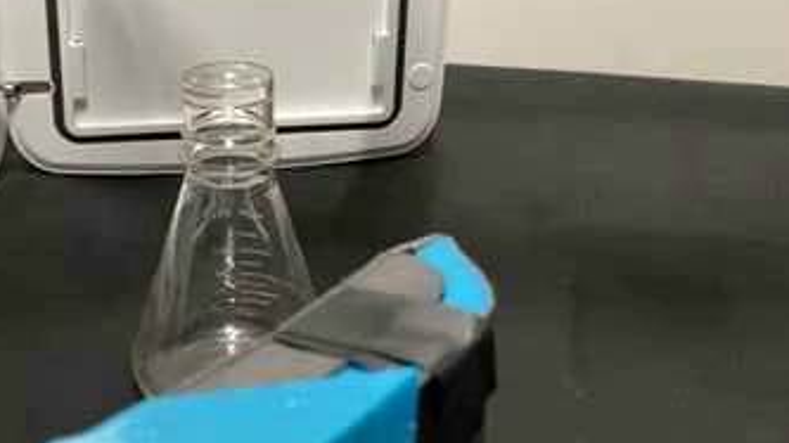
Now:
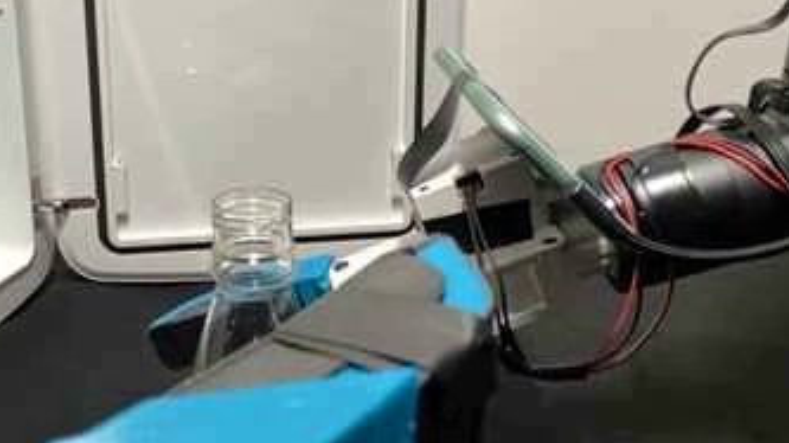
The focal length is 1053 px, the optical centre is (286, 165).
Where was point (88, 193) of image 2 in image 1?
[43, 75]
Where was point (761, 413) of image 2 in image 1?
[769, 314]
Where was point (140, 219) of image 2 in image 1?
[101, 104]
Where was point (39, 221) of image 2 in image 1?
out of view
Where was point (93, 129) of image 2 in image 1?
[46, 4]
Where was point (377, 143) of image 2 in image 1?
[359, 26]
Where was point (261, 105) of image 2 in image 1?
out of view
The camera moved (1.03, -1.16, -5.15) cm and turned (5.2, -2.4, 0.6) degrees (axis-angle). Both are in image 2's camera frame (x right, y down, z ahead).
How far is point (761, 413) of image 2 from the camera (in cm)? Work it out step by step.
Same point in image 1: (769, 314)
Lens distortion: small
With the camera's turn undone = (769, 314) rotated by (-5.2, 2.4, -0.6) degrees = (835, 412)
Parallax in x = 835 - 761 = 74 px
Pixels from centre = 835 - 286 = 549 px
Depth = (focal length × move right - pixels from centre × move ahead) / parallax = (1053 × 1.03 - 549 × (-5.15)) / 74 = (1084.59 - (-2827.35)) / 74 = 3911.94 / 74 = 52.9 cm
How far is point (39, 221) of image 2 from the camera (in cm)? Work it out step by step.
Same point in image 1: out of view, so can't triangulate
Depth by eye ≈ 65.9 cm
